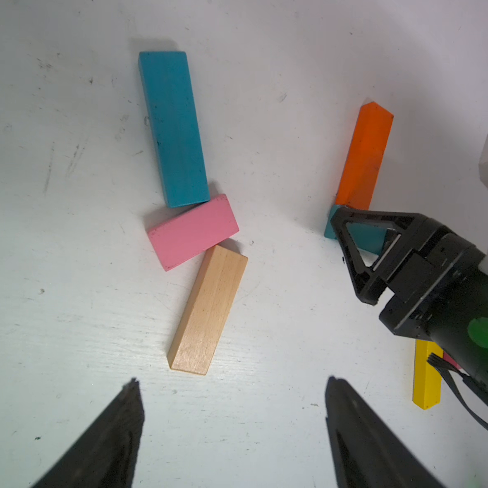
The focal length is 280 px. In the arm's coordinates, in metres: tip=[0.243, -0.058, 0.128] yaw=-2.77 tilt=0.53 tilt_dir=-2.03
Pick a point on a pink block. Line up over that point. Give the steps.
Pink block: pixel (192, 233)
Where the gripper would land: (175, 290)
Offset right in the image ≈ 0.011 m
Offset up in the image ≈ 0.041 m
Image right, in the arm's axes = (cos(yaw), sin(yaw)) = (cos(-2.77), sin(-2.77)) = (-0.932, -0.363)
Image up, in the arm's axes = (-sin(yaw), cos(yaw)) = (0.363, -0.932)
Move = offset right × image right + offset up × image up = 0.011 × (-0.932, -0.363) + 0.041 × (0.363, -0.932) = (0.005, -0.042) m
Goal = tip + move = (0.243, -0.058) + (0.005, -0.042) = (0.248, -0.100) m
Distance to move = √(0.005² + (-0.042)²) = 0.042 m
Lined up before moving (within 0.02 m)? 0.042 ≥ 0.02, so no
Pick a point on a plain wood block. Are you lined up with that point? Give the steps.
Plain wood block: pixel (206, 310)
Where the gripper would land: (175, 290)
Offset right in the image ≈ 0.021 m
Offset up in the image ≈ -0.012 m
Image right, in the arm's axes = (cos(yaw), sin(yaw)) = (cos(-2.77), sin(-2.77)) = (-0.932, -0.363)
Image up, in the arm's axes = (-sin(yaw), cos(yaw)) = (0.363, -0.932)
Move = offset right × image right + offset up × image up = 0.021 × (-0.932, -0.363) + (-0.012) × (0.363, -0.932) = (-0.024, 0.004) m
Goal = tip + move = (0.243, -0.058) + (-0.024, 0.004) = (0.219, -0.054) m
Distance to move = √((-0.024)² + 0.004²) = 0.024 m
Lined up (within 0.02 m)? 0.024 ≥ 0.02, so no
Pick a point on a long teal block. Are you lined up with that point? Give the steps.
Long teal block: pixel (173, 129)
Where the gripper would land: (175, 290)
Offset right in the image ≈ -0.001 m
Offset up in the image ≈ 0.103 m
Image right, in the arm's axes = (cos(yaw), sin(yaw)) = (cos(-2.77), sin(-2.77)) = (-0.932, -0.363)
Image up, in the arm's axes = (-sin(yaw), cos(yaw)) = (0.363, -0.932)
Move = offset right × image right + offset up × image up = -0.001 × (-0.932, -0.363) + 0.103 × (0.363, -0.932) = (0.038, -0.096) m
Goal = tip + move = (0.243, -0.058) + (0.038, -0.096) = (0.281, -0.154) m
Distance to move = √(0.038² + (-0.096)²) = 0.103 m
Lined up (within 0.02 m)? 0.103 ≥ 0.02, so no
